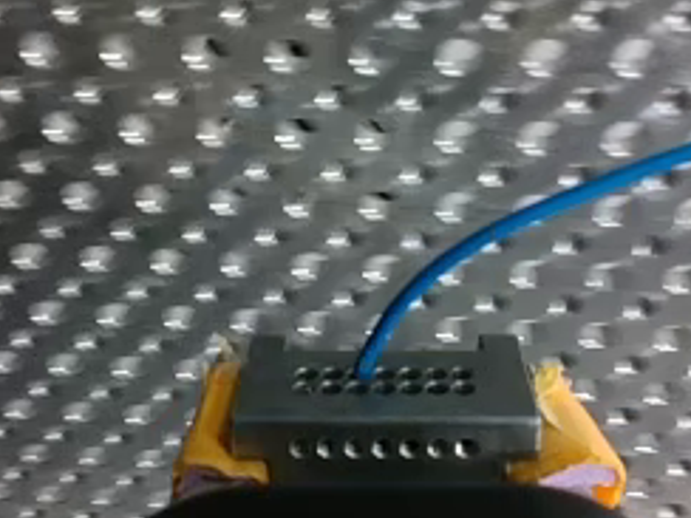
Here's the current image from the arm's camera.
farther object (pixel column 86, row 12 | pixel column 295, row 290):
Pixel column 295, row 290
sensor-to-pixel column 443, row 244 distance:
0.227 m
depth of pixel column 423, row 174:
0.217 m
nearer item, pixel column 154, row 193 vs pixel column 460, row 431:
Pixel column 460, row 431
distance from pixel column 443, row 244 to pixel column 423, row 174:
0.022 m
